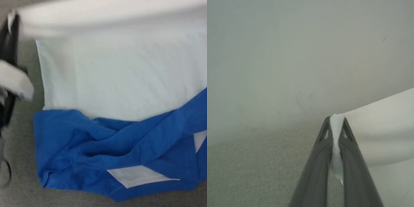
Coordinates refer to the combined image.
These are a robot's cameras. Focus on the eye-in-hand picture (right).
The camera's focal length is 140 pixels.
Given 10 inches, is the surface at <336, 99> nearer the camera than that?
nope
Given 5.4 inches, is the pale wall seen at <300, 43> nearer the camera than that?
nope
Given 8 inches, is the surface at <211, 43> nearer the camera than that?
nope
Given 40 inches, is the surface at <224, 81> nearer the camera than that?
yep
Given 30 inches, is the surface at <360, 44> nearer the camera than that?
yep
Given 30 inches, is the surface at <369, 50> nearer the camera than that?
yep
